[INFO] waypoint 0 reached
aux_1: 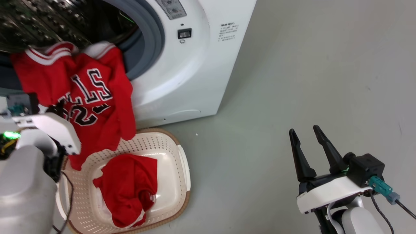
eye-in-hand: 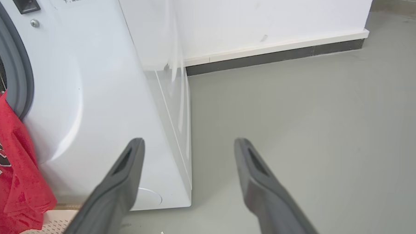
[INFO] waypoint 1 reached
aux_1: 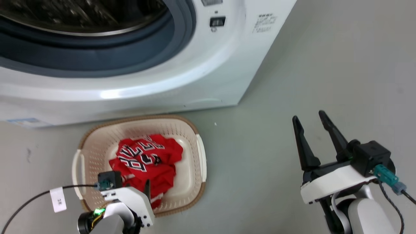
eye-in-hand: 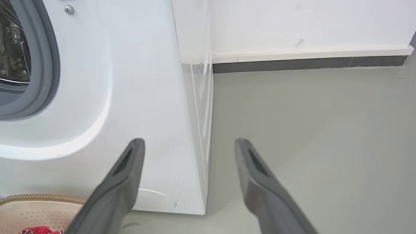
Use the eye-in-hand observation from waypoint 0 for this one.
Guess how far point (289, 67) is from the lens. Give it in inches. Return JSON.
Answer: {"result_in": 36.2}
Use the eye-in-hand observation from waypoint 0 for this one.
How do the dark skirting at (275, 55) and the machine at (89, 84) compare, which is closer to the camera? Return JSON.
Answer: {"result": "machine"}
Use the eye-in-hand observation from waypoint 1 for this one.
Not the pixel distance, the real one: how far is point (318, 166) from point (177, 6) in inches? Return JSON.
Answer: {"result_in": 21.5}
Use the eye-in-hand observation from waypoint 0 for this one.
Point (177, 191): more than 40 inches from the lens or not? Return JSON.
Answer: {"result": false}
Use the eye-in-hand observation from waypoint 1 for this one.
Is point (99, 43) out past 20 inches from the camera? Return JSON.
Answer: {"result": false}
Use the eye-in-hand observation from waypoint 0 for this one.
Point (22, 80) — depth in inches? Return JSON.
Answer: {"result_in": 10.8}
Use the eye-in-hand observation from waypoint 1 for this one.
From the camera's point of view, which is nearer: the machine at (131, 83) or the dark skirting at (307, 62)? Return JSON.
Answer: {"result": "machine"}
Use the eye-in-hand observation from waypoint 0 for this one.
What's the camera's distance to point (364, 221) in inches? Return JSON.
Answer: {"result_in": 19.0}
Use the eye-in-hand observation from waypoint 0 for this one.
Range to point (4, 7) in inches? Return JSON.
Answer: {"result_in": 8.7}
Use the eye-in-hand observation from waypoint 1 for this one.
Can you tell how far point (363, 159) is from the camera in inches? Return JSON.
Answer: {"result_in": 24.0}
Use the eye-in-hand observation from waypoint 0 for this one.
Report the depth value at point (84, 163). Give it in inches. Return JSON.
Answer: {"result_in": 14.6}
